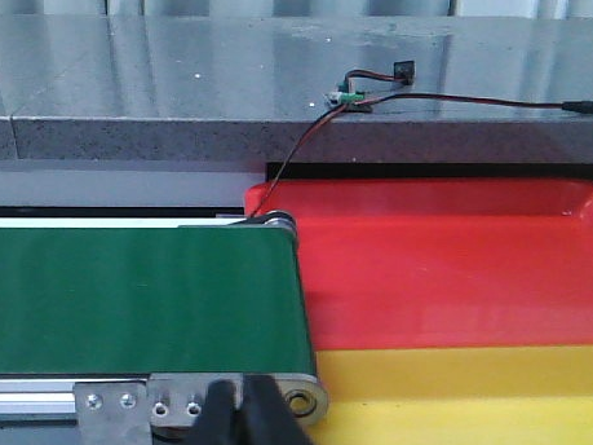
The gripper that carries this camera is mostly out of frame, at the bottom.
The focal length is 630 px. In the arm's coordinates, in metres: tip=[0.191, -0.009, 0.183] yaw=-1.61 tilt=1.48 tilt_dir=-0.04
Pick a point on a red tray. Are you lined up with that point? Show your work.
Red tray: at (414, 263)
Where the gripper would land if it went straight down: below the picture
Error right in the picture ~ 0.134 m
Error up in the picture ~ 0.367 m
Picture right, in the arm's axes = (cos(yaw), sin(yaw)) = (cos(-1.61), sin(-1.61)) = (-0.039, -0.999)
Picture up, in the arm's axes = (-sin(yaw), cos(yaw)) = (0.999, -0.039)
Move = error right * picture right + error up * picture up = 0.134 * (-0.039, -0.999) + 0.367 * (0.999, -0.039) = (0.361, -0.148) m
New position = tip + move = (0.191, -0.009) + (0.361, -0.148) = (0.552, -0.157) m
Length of the move = sqrt(0.361**2 + (-0.148)**2) = 0.390 m
Lined up (within 0.02 m)? 0.390 >= 0.02, so no
